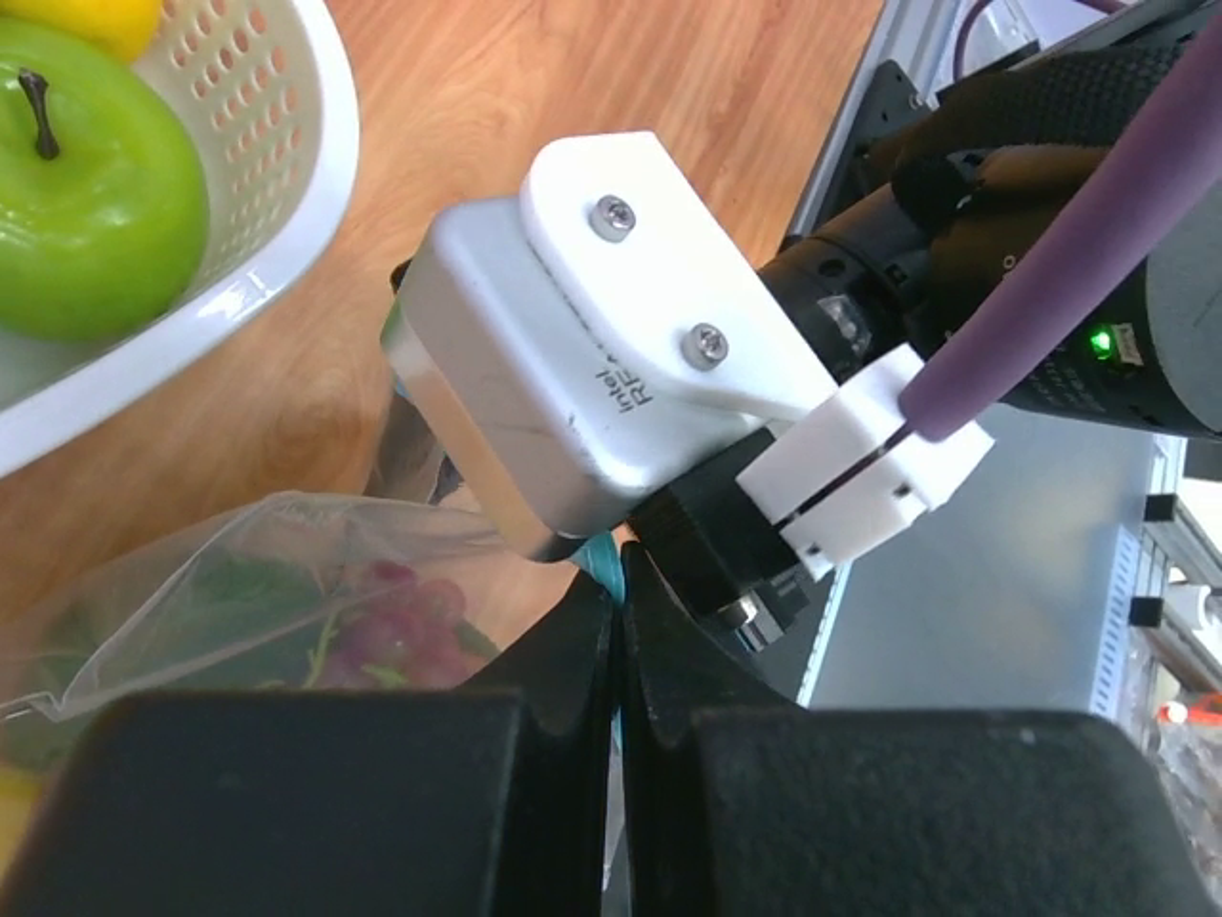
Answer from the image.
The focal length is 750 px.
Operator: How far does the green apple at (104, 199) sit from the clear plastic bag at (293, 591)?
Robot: Looks like 14.0 cm.
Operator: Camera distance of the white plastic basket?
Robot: I'd say 23.0 cm.
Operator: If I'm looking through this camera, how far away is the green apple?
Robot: Looks like 19.1 cm.
